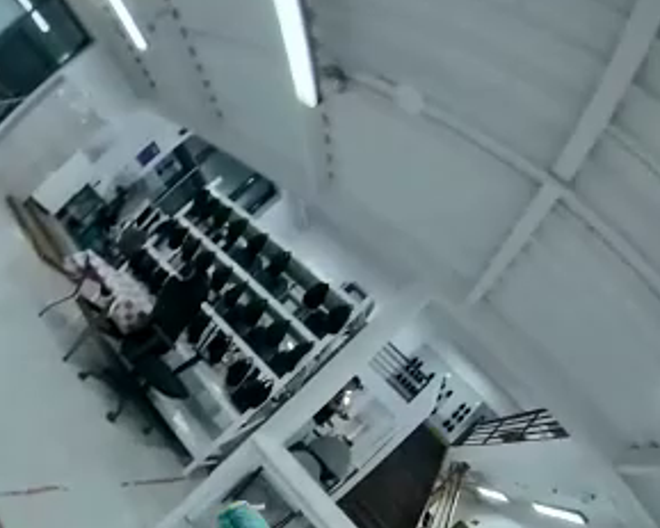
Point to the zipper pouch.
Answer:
[240, 524]

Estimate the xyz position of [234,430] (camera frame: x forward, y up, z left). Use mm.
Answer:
(2287, -1222, 687)

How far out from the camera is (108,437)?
1573mm

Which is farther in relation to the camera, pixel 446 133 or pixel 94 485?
pixel 446 133

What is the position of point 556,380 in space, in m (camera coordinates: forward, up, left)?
(2.924, -0.913, -2.107)

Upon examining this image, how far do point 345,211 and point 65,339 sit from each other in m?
2.904

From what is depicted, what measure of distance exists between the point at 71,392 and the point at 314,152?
291.4cm

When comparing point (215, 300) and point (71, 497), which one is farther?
point (215, 300)

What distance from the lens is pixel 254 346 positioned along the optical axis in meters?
2.583

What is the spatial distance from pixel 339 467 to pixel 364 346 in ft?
3.674

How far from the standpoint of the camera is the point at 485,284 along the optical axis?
2834mm

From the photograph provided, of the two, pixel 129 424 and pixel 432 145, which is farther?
pixel 432 145

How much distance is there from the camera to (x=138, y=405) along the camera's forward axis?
227.3cm

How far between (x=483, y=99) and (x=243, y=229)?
80.20 inches

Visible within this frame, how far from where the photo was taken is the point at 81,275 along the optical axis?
2.214 meters

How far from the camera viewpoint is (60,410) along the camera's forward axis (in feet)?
4.521

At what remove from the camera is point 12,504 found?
66.1 cm

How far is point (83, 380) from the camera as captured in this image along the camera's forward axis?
185.1 centimetres
